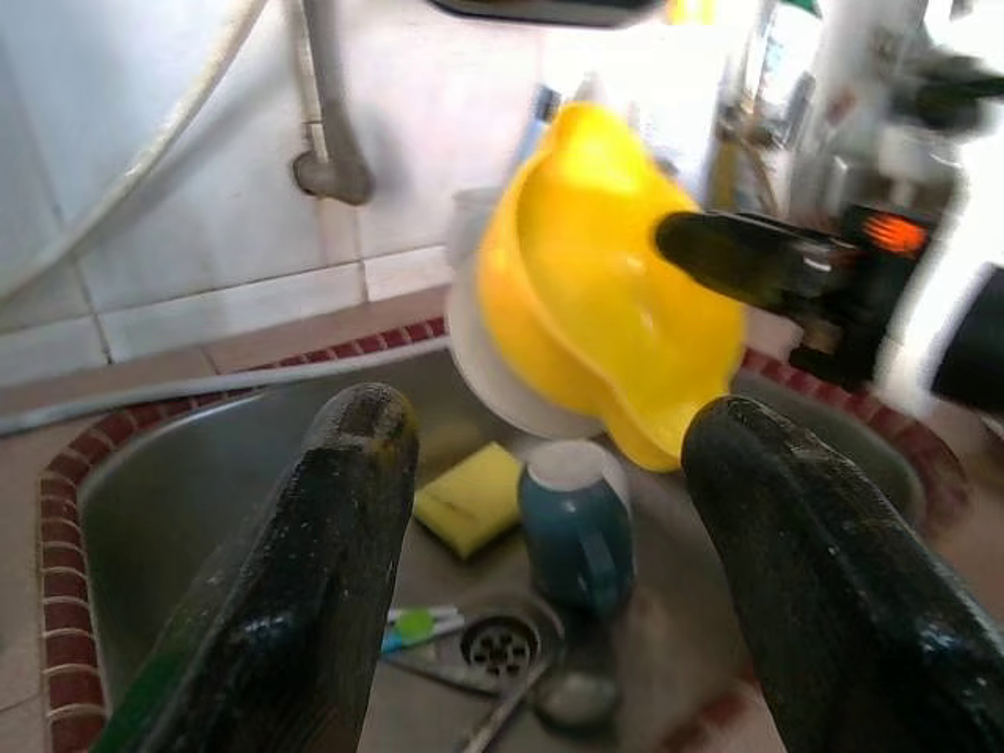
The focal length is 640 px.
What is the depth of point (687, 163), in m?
0.56
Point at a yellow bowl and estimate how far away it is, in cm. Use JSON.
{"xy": [601, 325], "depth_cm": 25.9}
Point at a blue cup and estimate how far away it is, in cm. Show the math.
Pixel: (573, 485)
Endpoints: (524, 535), (631, 523)
Size in pixels = sqrt((631 - 524)^2 + (535 - 523)^2) = 108 px
Physical size ≈ 7.3 cm
Depth = focal length * physical size / size in pixels = 640 * 7.3 / 108 = 43.3 cm
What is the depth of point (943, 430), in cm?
34.6
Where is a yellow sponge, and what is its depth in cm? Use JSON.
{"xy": [468, 505], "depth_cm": 49.5}
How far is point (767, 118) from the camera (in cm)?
66.4
